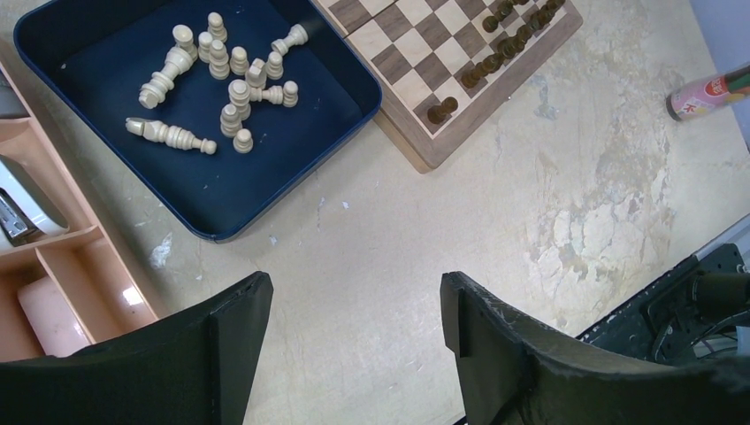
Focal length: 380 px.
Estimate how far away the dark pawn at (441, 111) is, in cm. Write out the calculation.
Actual size ~ 3.1 cm
Opposite edges: (429, 119), (456, 102)
Size in pixels = sqrt((456 - 429)**2 + (119 - 102)**2) = 32 px
Distance = focal length * actual size / size in pixels = 380 * 3.1 / 32 = 36.8 cm
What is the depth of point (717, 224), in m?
0.529
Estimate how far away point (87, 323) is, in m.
0.224
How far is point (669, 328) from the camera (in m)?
0.450
